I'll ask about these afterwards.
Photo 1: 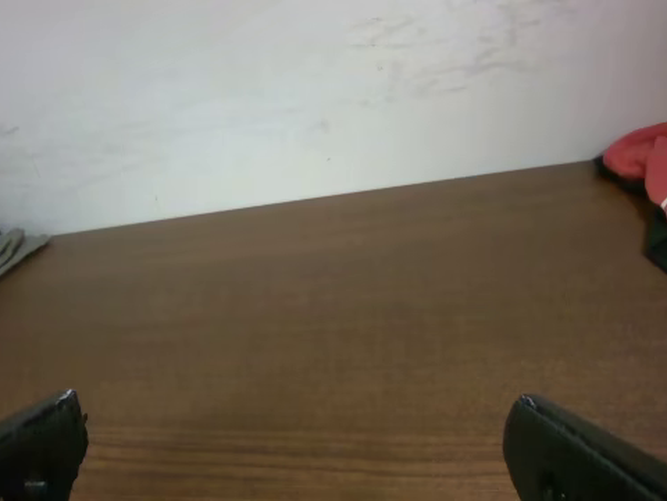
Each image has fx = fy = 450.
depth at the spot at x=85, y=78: 573 millimeters
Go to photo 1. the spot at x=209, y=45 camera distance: 545 millimeters
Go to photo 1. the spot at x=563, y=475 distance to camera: 80 millimeters
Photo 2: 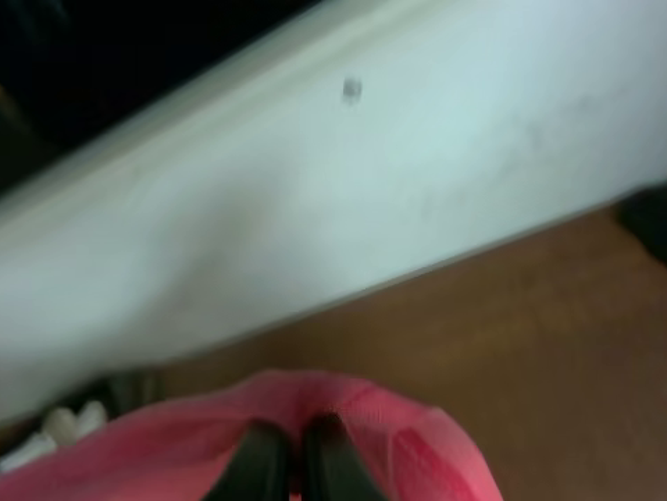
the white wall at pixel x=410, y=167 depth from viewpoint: 532 millimeters
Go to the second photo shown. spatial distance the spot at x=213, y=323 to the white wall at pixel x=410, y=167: 419 millimeters
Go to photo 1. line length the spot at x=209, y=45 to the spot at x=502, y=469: 534 millimeters
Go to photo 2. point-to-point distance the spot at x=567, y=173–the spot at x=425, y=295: 239 millimeters
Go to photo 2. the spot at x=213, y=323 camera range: 741 millimeters
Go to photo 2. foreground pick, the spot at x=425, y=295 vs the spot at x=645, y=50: The spot at x=645, y=50
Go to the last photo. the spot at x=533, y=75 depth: 461 millimeters
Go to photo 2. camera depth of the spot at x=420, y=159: 525 millimeters
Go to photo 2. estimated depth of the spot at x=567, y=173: 580 millimeters
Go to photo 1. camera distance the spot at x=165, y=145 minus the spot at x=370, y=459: 339 millimeters
